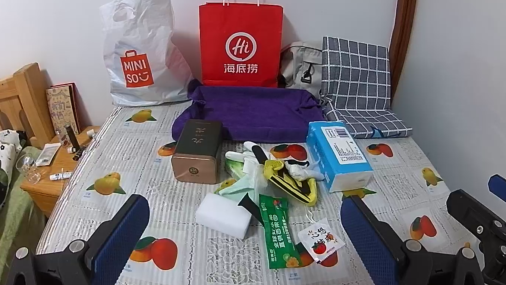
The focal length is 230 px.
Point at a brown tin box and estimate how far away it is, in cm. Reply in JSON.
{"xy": [197, 152], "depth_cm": 39.3}
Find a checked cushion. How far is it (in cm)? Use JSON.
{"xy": [358, 81], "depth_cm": 62.1}
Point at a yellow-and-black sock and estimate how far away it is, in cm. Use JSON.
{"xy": [292, 183], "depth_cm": 36.8}
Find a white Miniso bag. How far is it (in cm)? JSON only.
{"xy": [141, 58], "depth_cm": 51.1}
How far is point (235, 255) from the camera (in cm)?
30.4
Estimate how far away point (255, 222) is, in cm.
35.2
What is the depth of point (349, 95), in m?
0.628
